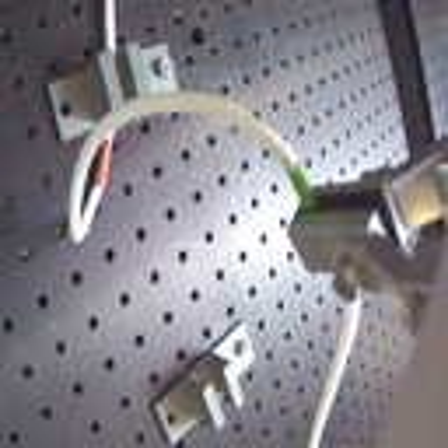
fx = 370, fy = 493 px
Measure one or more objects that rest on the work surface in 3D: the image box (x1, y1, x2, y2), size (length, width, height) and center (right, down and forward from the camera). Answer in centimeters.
gray metal bracket: [49, 42, 178, 144], [8.7, 3.0, 3.2], [-6.5, -6.7, 22.0] cm

